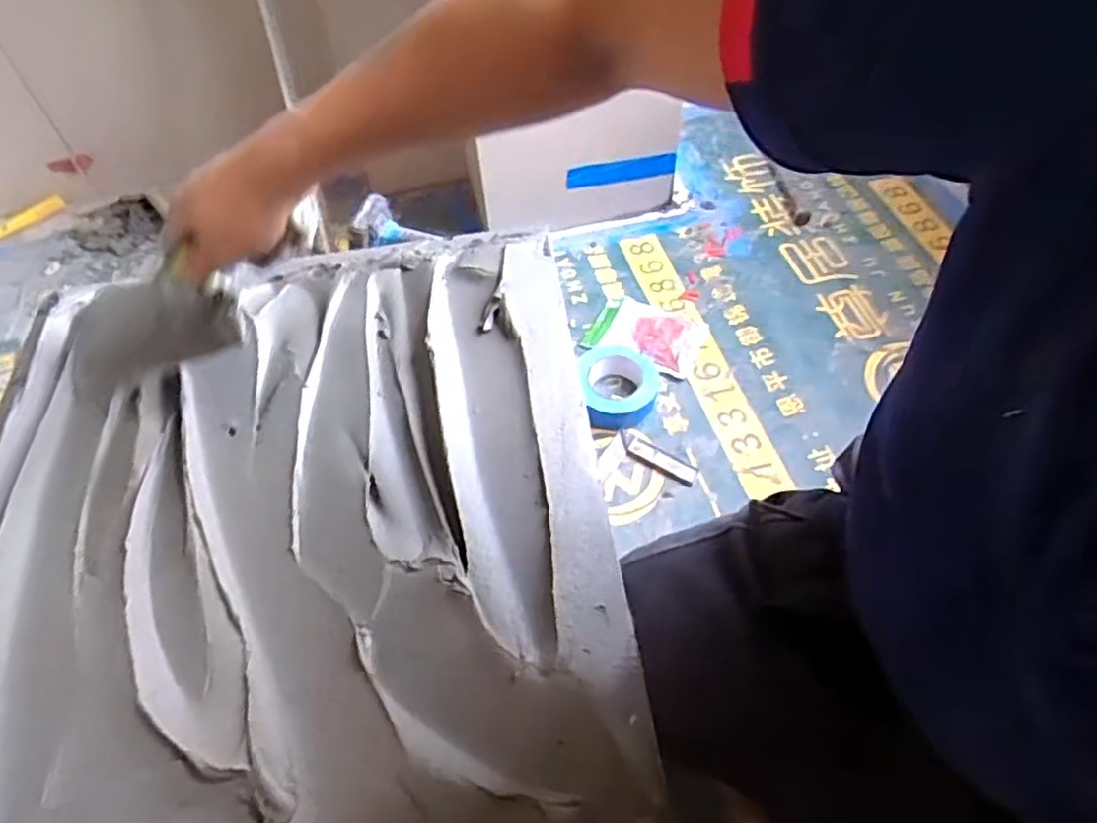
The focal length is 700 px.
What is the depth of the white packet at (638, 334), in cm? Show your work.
Endpoints: (595, 319), (697, 354)
Real size ≈ 17.1 cm
Size in the image = √((697 − 595)² + (354 − 319)²) = 108 px
Depth = focal length × real size ÷ size in the image = 700 × 17.1 ÷ 108 = 110.8 cm
